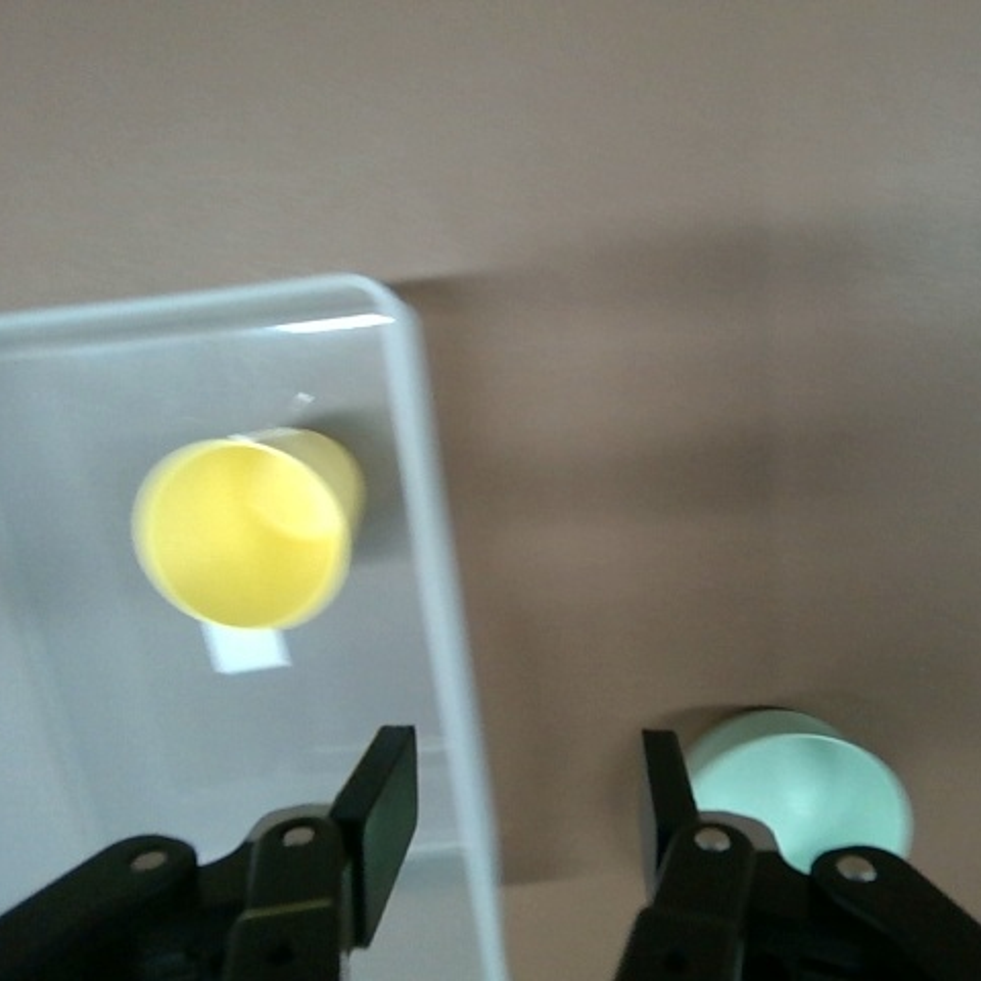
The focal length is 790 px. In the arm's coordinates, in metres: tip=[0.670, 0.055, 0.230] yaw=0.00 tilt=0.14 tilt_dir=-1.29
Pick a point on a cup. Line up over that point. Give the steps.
Cup: pixel (777, 767)
Spot straight below the gripper: (537, 522)
Gap right in the picture ~ 0.128 m
Gap up in the picture ~ -0.144 m
Picture right, in the arm's axes = (cos(yaw), sin(yaw)) = (cos(0.00), sin(0.00)) = (1.000, 0.000)
Picture up, in the arm's axes = (-sin(yaw), cos(yaw)) = (0.000, 1.000)
Move = gap right * picture right + gap up * picture up = 0.128 * (1.000, 0.000) + (-0.144) * (0.000, 1.000) = (0.128, -0.144) m
Target = tip + move = (0.670, 0.055) + (0.128, -0.144) = (0.798, -0.089) m
Distance to move = sqrt(0.128**2 + (-0.144)**2) = 0.193 m
Lined up before the move (within 0.02 m)? 0.193 >= 0.02, so no
